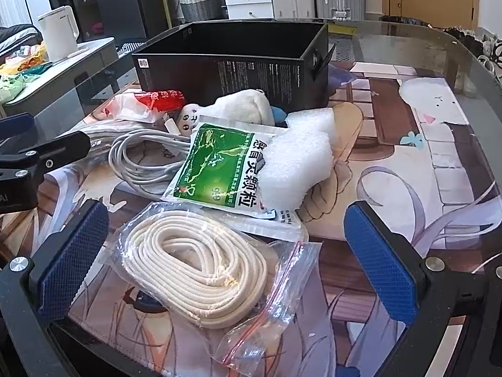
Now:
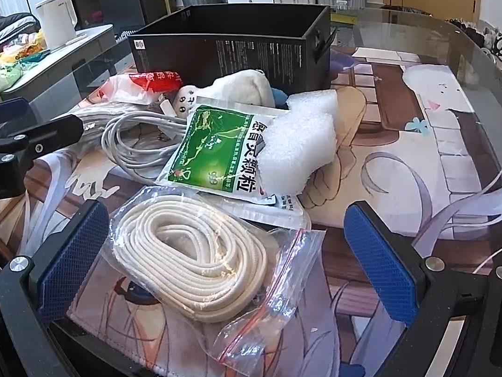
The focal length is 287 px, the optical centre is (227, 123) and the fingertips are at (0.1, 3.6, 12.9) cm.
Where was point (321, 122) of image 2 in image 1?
[317, 140]
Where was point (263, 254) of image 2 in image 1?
[264, 265]
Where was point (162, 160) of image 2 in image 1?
[167, 176]
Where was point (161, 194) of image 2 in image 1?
[167, 209]
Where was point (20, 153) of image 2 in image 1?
[32, 169]
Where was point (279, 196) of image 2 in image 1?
[278, 211]
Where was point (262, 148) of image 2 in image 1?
[262, 166]
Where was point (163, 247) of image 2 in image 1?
[170, 259]
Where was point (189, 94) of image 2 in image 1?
[192, 112]
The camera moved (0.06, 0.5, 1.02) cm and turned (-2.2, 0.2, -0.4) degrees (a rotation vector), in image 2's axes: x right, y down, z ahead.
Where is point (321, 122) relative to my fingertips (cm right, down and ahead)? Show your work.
In image 1: (317, 140)
Lens distortion: small
With the camera's turn undone = (317, 140) rotated by (2.2, -0.2, 0.4) degrees = (316, 130)
Parallax in y = 130 - 122 = 8 px, too small to triangulate
Estimated depth ≈ 15.5 cm
Right of the camera ≈ 5.3 cm
Down from the camera ≈ -0.1 cm
Offset = (right, down, depth) - fingertips = (5.3, -0.1, 15.5) - (0.1, 3.6, 12.9) = (5.2, -3.7, 2.6) cm
Between the fingers? no
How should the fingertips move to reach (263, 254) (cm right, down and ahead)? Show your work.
In image 1: (264, 265)
Lens distortion: too large to triangulate
Estimated depth ≈ 13.4 cm
Right of the camera ≈ 1.8 cm
Down from the camera ≈ 6.6 cm
Offset = (right, down, depth) - fingertips = (1.8, 6.6, 13.4) - (0.1, 3.6, 12.9) = (1.7, 3.0, 0.5) cm
Between the fingers? no
